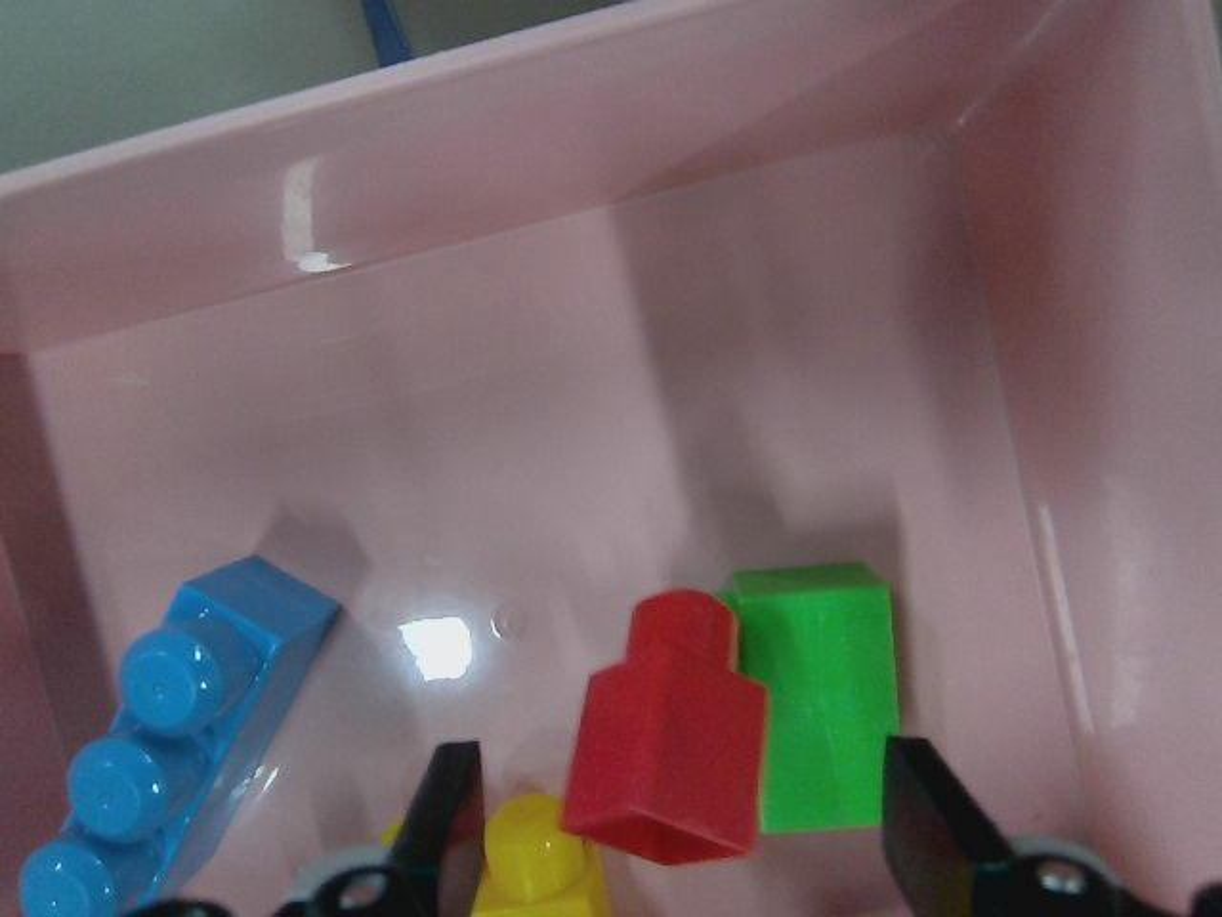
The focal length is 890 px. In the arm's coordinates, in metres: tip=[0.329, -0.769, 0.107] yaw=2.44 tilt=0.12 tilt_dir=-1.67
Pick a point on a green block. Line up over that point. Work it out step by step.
Green block: pixel (816, 640)
Going straight down, the gripper lands at: (680, 734)
Gap right in the image ≈ 0.036 m
Gap up in the image ≈ 0.009 m
Image right, in the arm's axes = (cos(yaw), sin(yaw)) = (cos(2.44), sin(2.44)) = (-0.764, 0.645)
Image up, in the arm's axes = (-sin(yaw), cos(yaw)) = (-0.645, -0.764)
Move = gap right × image right + gap up × image up = 0.036 × (-0.764, 0.645) + 0.009 × (-0.645, -0.764) = (-0.033, 0.016) m
Goal = tip + move = (0.329, -0.769) + (-0.033, 0.016) = (0.296, -0.753) m
Length of the move = √((-0.033)² + 0.016²) = 0.037 m
Lined up to begin with (within 0.02 m)? 0.037 ≥ 0.02, so no
